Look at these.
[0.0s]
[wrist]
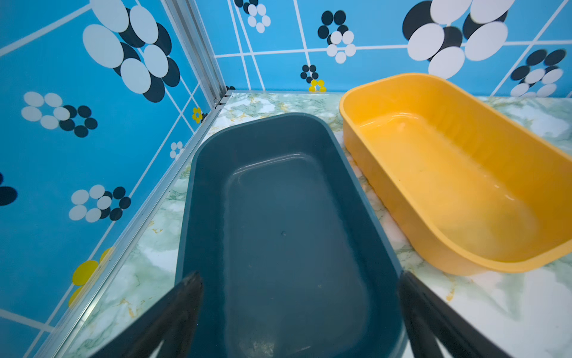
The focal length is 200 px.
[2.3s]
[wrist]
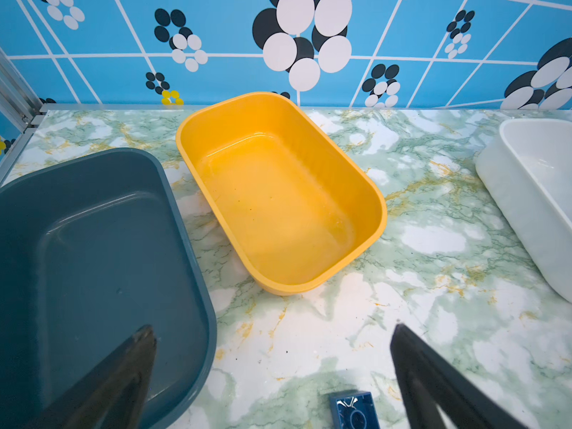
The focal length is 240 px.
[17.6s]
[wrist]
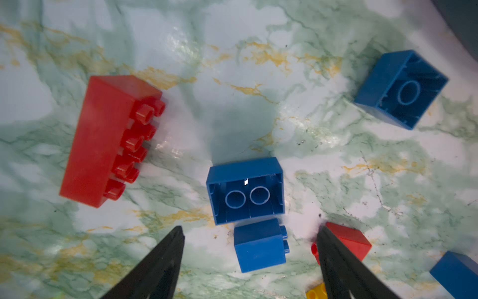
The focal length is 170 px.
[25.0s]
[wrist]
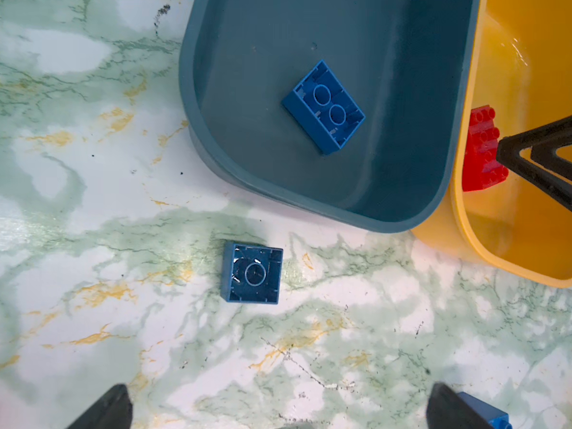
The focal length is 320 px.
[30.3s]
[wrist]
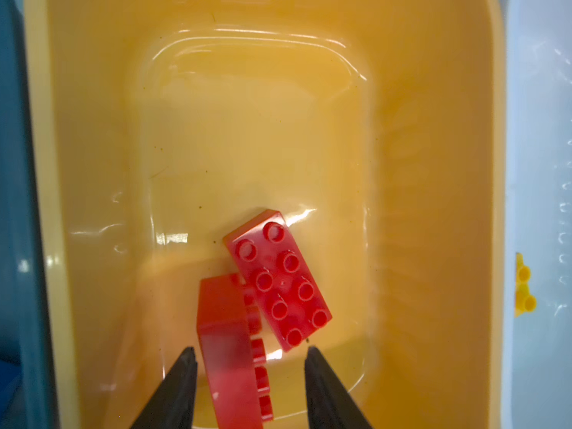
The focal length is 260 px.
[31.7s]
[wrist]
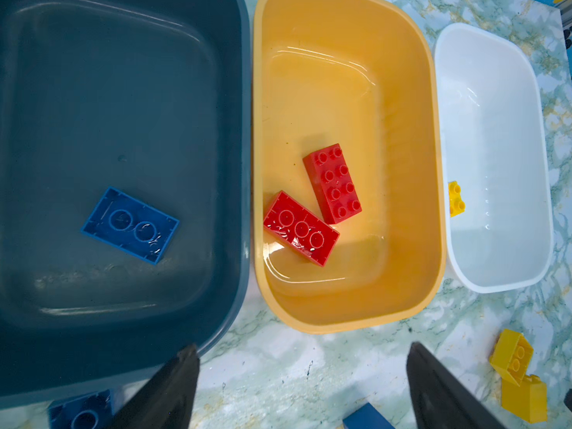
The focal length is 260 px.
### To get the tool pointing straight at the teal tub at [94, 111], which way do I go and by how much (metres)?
0.146 meters left, 0.061 meters up

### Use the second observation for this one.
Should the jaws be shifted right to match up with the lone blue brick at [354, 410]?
Yes

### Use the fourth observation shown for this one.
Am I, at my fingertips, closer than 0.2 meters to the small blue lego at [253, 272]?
Yes

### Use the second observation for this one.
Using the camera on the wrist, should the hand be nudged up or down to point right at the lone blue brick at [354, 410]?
Down

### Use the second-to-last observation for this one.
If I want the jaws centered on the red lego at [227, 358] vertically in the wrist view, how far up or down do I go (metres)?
0.004 meters up

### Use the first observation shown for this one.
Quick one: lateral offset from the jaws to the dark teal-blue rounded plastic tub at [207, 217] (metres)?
0.097 meters left

